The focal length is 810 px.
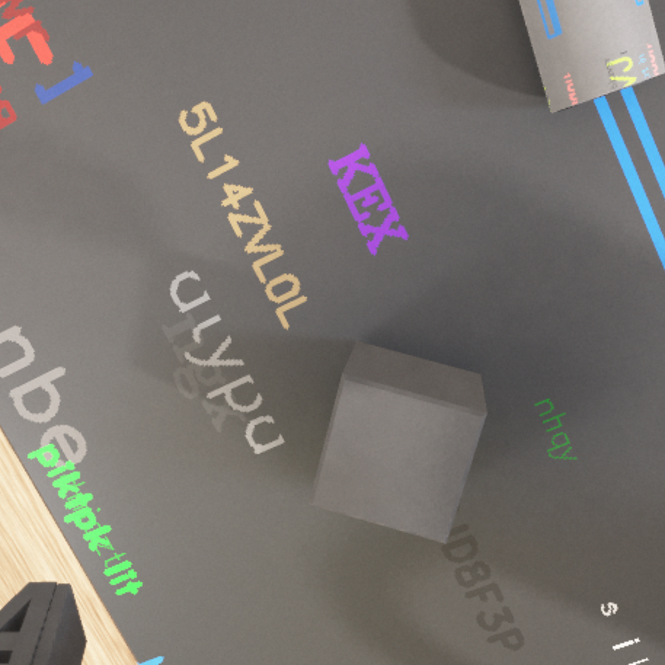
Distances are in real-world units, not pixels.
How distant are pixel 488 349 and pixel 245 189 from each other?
63 mm

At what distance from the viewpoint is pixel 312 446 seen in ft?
0.615

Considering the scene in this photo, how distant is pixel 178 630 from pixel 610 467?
0.368 ft

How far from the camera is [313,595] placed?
0.196 meters

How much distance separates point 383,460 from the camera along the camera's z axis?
156 mm

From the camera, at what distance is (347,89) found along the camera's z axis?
0.554ft

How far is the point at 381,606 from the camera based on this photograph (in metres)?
0.194

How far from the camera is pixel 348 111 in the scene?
0.170 m

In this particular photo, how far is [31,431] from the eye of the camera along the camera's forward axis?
0.644ft

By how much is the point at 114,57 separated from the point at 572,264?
106 mm

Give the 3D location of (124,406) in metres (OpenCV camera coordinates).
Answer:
(-0.049, 0.017, 0.191)

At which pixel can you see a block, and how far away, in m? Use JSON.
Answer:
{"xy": [400, 441], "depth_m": 0.155}

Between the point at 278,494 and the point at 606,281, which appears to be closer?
the point at 606,281

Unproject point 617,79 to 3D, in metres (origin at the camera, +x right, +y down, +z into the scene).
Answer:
(0.049, -0.044, 0.142)

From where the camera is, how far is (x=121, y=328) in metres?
0.187

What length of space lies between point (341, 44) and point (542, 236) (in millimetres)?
57
